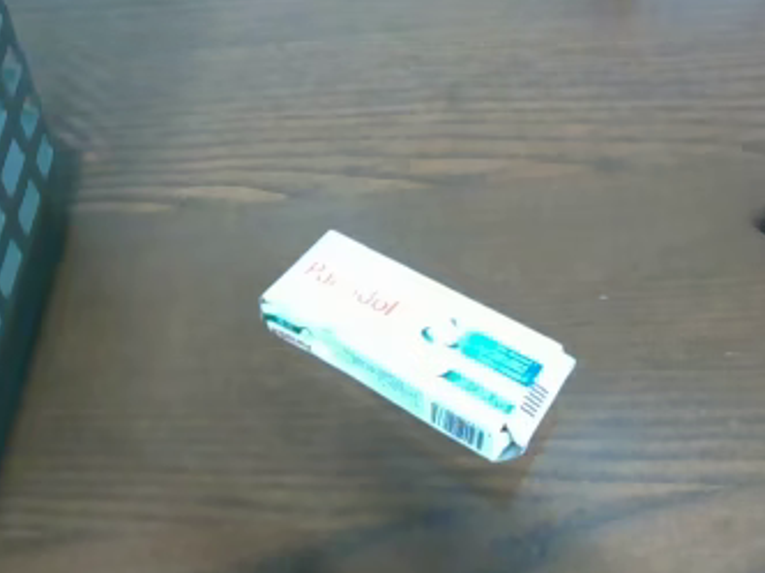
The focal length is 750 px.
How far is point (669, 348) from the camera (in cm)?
33.0
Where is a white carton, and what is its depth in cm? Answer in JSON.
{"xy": [466, 369], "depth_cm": 30.0}
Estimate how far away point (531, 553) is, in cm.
28.7
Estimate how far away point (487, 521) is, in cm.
29.5
